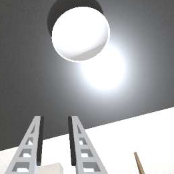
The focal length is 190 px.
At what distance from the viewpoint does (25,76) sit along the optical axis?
482mm

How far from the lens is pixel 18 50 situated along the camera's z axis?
43.5 cm

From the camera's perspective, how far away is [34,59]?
1.496 ft

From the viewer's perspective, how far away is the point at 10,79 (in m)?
0.480

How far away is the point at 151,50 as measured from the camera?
0.488 m

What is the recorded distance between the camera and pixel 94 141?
6.915 feet

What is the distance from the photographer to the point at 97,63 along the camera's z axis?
0.489 m

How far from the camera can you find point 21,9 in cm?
37.9
